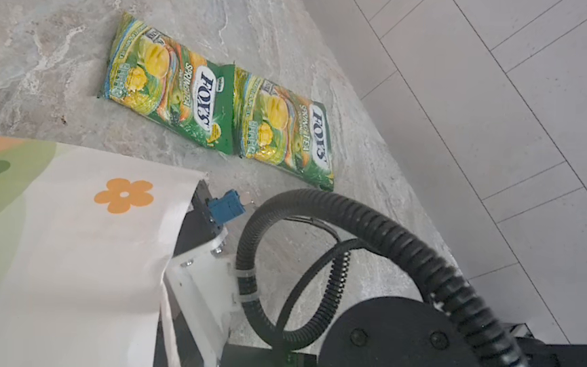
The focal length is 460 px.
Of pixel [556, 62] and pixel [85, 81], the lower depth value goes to pixel [85, 81].
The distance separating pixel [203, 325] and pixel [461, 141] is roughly 65.3 centimetres.
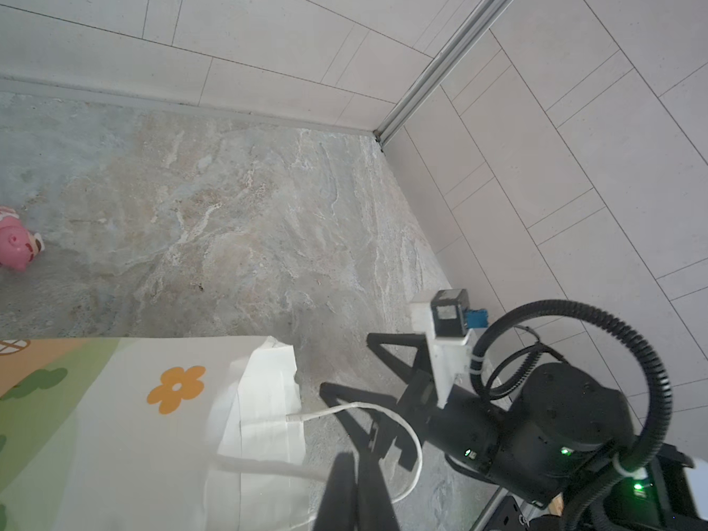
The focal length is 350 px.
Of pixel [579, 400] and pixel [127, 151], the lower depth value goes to pixel [579, 400].
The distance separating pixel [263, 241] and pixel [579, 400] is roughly 42.3 centimetres.
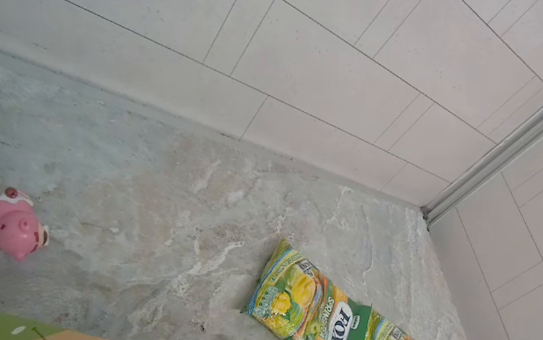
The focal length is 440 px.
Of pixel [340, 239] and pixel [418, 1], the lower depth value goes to pixel [418, 1].
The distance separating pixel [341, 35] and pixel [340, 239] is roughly 27.6 centimetres.
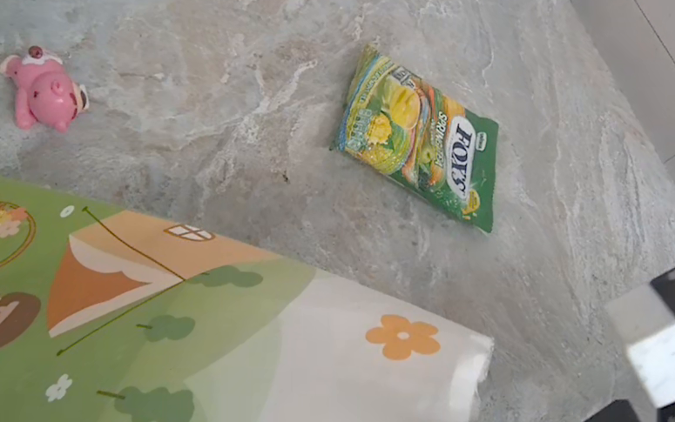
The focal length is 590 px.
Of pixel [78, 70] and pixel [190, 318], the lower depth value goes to pixel [190, 318].
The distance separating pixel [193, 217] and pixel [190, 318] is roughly 23.9 centimetres.
